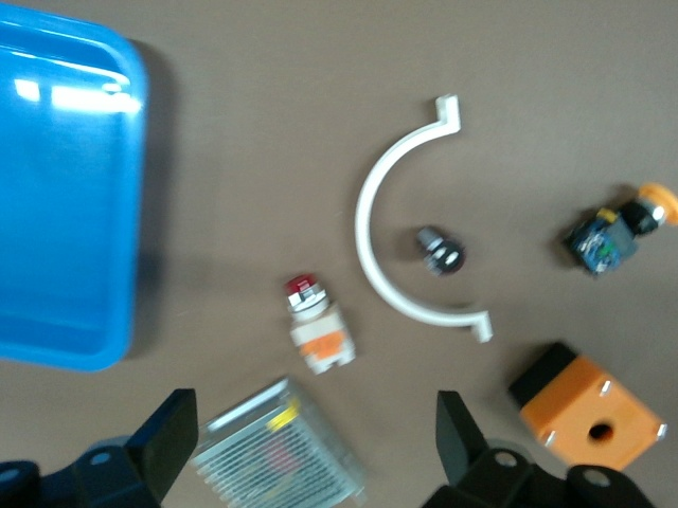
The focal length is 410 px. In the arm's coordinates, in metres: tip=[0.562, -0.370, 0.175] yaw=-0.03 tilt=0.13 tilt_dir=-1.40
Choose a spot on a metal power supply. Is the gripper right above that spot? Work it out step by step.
Metal power supply: pixel (281, 455)
Where the gripper would land: (324, 283)
Error right in the image: about -0.041 m
Error up in the image: about -0.145 m
Image right, in the arm's axes = (cos(yaw), sin(yaw)) = (cos(-0.03), sin(-0.03)) = (1.000, -0.030)
Image up, in the arm's axes = (-sin(yaw), cos(yaw)) = (0.030, 1.000)
Move = error right * image right + error up * image up = -0.041 * (1.000, -0.030) + (-0.145) * (0.030, 1.000) = (-0.045, -0.144) m
Target = tip + move = (0.562, -0.370) + (-0.045, -0.144) = (0.517, -0.514) m
Length of the move = sqrt((-0.045)^2 + (-0.144)^2) = 0.151 m
Lined up (within 0.02 m)? 0.151 >= 0.02, so no
